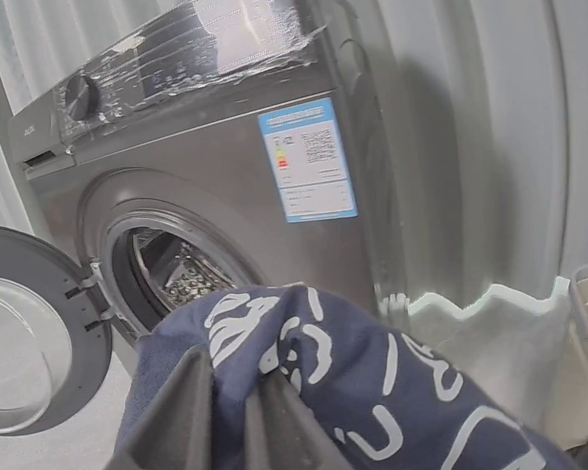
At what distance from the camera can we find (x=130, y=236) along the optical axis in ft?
1.746

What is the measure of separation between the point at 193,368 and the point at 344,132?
0.235m

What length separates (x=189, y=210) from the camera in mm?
378

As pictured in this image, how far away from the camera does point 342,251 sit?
32.6 cm

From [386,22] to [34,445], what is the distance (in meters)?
1.540

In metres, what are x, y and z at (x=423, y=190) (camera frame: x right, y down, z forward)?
(0.345, -0.109, 0.842)

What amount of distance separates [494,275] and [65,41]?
1.644 meters

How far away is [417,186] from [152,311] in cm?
70.1

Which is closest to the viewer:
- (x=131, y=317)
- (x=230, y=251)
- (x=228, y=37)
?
(x=228, y=37)

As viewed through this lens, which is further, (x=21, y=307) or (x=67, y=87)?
(x=21, y=307)

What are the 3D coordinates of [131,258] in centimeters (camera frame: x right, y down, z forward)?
(-30.5, 5.2, 56.2)

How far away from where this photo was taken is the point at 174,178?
13.99 inches

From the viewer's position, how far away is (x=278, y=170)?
30.1 centimetres

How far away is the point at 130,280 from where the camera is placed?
560 millimetres

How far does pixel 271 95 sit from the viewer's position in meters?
0.264

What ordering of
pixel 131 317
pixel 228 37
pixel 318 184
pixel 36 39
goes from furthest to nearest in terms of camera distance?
pixel 36 39 > pixel 131 317 > pixel 318 184 > pixel 228 37

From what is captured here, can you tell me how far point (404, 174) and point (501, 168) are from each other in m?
0.267

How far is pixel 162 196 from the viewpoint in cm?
38.2

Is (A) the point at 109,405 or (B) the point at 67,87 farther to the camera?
(A) the point at 109,405

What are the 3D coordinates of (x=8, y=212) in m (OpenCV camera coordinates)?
(-1.383, -0.058, 1.184)

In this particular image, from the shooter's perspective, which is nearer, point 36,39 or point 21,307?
point 21,307

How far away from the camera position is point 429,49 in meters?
0.636

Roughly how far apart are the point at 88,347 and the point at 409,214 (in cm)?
80.5
